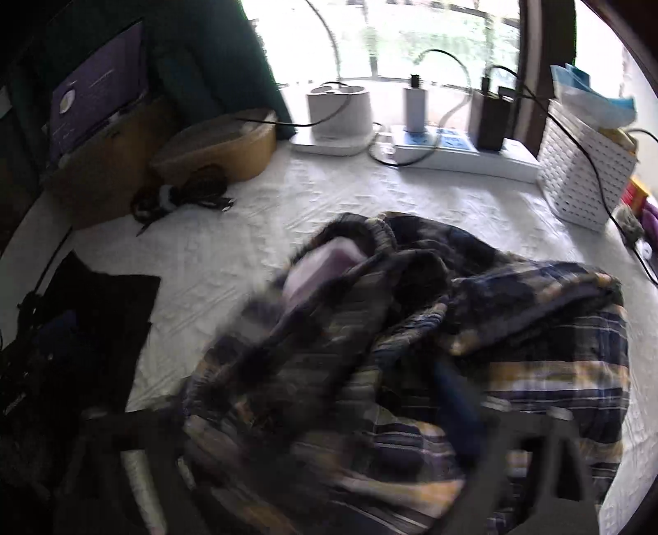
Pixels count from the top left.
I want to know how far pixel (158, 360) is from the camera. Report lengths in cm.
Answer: 15.9 centimetres
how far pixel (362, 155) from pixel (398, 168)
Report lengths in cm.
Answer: 4.8 centimetres
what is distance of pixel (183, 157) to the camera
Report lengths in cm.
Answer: 23.4 centimetres
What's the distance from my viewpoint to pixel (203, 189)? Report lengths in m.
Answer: 0.247 metres
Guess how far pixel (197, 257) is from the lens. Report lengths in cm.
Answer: 21.2 centimetres
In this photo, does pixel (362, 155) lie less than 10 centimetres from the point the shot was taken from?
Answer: No
